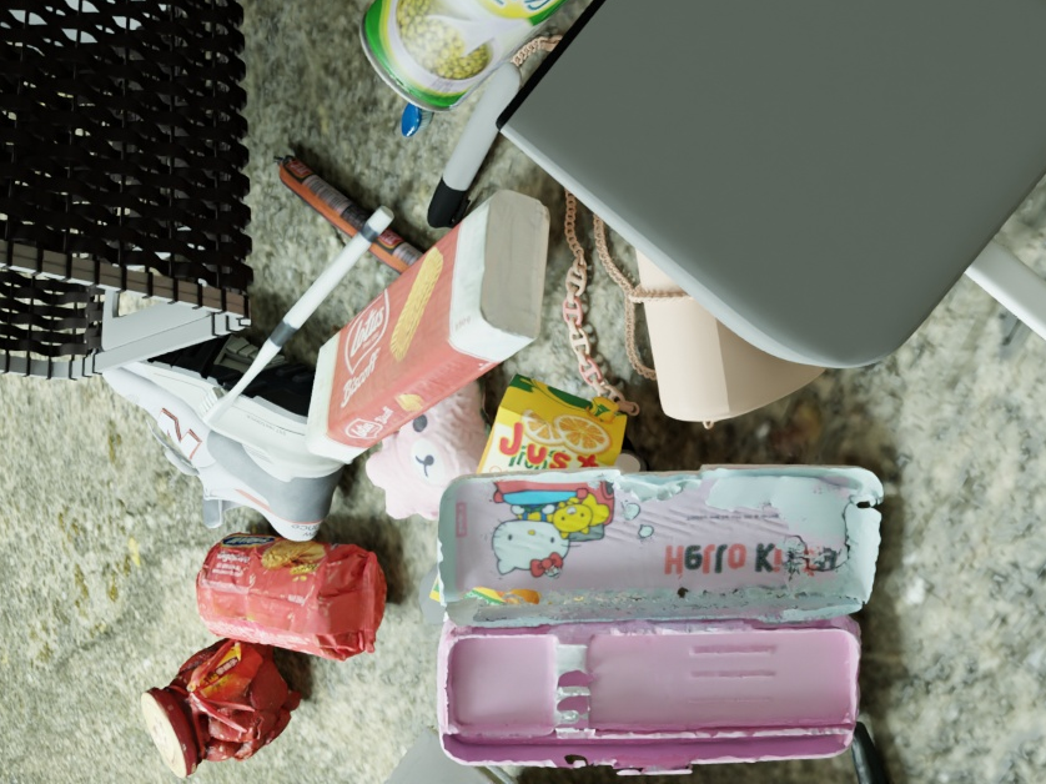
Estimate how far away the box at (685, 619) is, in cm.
53.7
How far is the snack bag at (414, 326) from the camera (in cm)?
62.3
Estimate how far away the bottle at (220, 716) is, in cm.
87.4
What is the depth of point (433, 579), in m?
0.595
